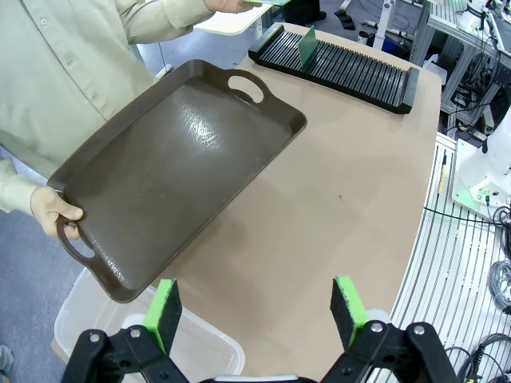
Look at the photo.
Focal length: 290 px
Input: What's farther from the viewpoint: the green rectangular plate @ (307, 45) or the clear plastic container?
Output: green rectangular plate
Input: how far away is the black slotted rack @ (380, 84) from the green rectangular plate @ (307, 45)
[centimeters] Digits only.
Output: 23.2
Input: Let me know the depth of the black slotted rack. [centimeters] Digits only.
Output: 70.2
